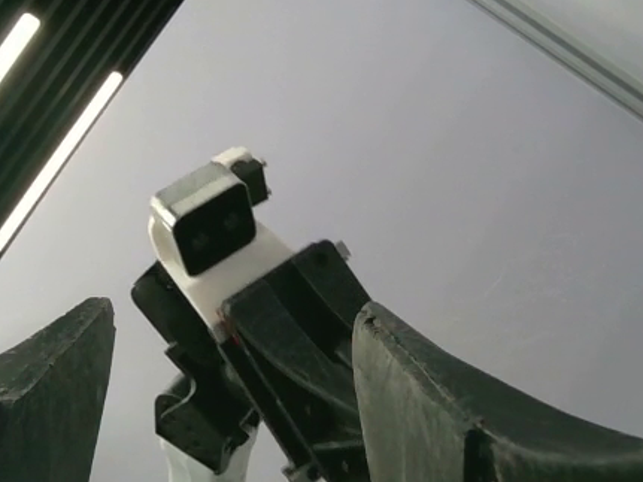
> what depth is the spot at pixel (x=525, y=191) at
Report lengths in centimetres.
93.9 centimetres.
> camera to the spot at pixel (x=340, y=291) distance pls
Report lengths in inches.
11.6 inches.
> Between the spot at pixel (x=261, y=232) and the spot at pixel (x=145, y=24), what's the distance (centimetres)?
295.6 centimetres.
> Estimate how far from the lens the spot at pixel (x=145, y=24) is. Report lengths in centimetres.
297.5 centimetres.
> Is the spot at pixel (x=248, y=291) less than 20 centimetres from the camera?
No.
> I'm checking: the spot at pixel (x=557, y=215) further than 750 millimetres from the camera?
Yes.
